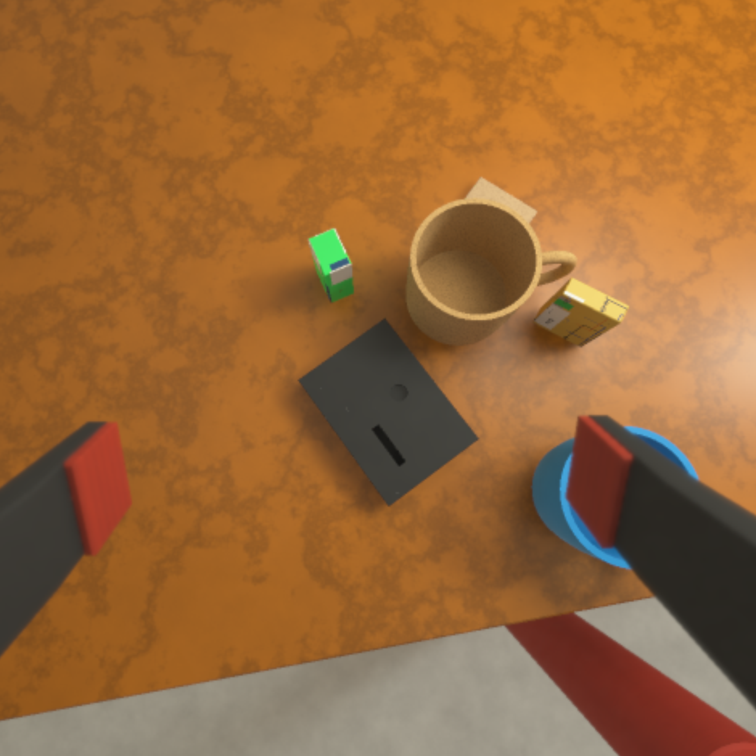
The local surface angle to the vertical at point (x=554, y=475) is 1°.
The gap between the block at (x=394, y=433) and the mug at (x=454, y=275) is 2.2cm.
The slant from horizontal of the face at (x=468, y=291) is 0°.
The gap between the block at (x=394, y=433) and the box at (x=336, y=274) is 4.1cm.
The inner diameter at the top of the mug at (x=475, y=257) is 8.9cm.
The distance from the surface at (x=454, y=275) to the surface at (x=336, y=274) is 11.7cm.
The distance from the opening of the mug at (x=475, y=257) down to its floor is 7.6cm.
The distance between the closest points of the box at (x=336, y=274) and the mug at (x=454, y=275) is 4.5cm.
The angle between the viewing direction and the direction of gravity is 11°.
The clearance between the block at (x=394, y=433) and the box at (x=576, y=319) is 10.7cm.
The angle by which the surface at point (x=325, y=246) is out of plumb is 90°.
